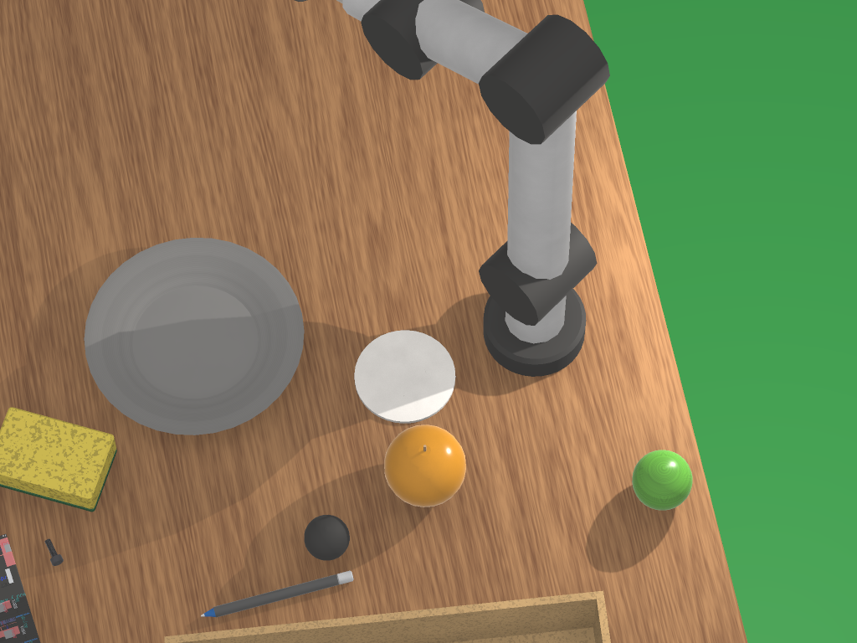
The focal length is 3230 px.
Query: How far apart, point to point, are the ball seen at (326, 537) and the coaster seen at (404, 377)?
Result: 0.20 m
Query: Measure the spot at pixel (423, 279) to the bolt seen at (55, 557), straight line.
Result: 0.45 m
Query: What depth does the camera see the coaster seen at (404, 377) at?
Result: 3.11 m
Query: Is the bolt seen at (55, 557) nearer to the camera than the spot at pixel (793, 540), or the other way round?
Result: The bolt seen at (55, 557)
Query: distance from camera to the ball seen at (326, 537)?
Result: 3.00 m
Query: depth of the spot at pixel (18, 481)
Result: 3.04 m
